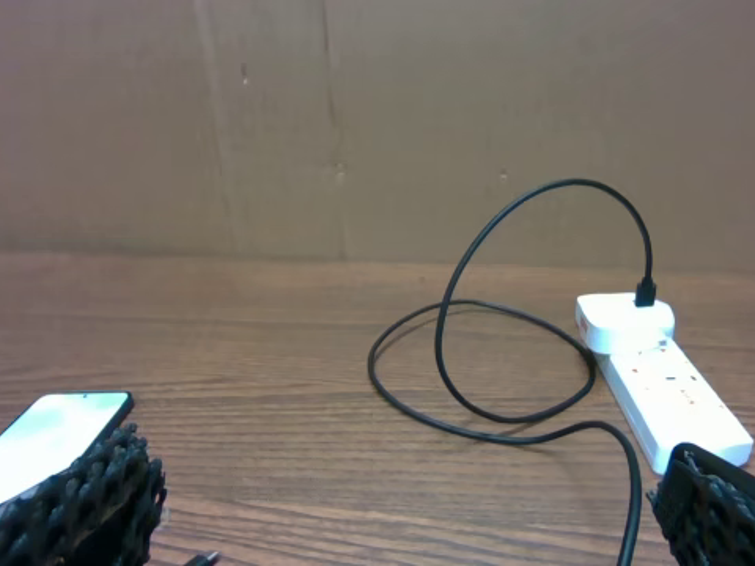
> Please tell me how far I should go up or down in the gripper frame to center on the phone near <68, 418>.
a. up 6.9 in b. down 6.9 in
b. down 6.9 in
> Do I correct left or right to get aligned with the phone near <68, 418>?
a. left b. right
a. left
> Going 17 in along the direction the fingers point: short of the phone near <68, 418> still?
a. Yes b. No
b. No
